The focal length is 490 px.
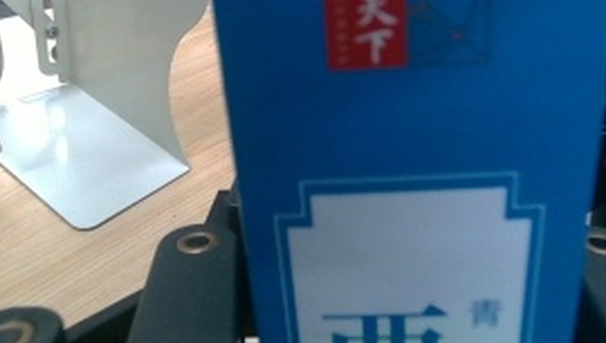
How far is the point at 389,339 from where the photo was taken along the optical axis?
63 mm

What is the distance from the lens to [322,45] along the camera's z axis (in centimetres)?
4.7

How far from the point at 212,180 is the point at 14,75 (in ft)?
0.60

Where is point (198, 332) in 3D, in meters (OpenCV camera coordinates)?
(-0.013, 0.020, 0.061)

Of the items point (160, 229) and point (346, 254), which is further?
point (160, 229)

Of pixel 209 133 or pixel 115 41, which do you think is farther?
pixel 209 133

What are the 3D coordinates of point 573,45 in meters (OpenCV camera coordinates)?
(0.026, -0.012, 0.045)

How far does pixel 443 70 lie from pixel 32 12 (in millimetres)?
363

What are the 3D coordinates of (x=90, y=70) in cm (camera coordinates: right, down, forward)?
(-15.8, -7.6, 36.2)

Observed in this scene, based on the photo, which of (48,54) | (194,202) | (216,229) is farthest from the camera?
(48,54)

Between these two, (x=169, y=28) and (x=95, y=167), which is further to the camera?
(x=95, y=167)

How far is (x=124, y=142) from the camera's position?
0.35 m

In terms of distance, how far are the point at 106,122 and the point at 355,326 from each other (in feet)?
1.11

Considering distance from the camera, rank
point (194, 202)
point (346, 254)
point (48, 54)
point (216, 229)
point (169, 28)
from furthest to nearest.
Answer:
1. point (48, 54)
2. point (194, 202)
3. point (169, 28)
4. point (216, 229)
5. point (346, 254)

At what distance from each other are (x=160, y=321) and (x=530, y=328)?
0.05 metres

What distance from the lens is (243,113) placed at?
5.1 cm

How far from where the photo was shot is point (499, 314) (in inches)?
2.36

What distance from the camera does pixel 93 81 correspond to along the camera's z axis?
36.8 centimetres

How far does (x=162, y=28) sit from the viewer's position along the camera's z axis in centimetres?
29.6

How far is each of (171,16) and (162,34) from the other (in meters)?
0.02

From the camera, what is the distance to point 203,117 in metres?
0.39

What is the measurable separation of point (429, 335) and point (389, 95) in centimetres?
3.2

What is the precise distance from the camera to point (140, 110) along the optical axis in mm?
348
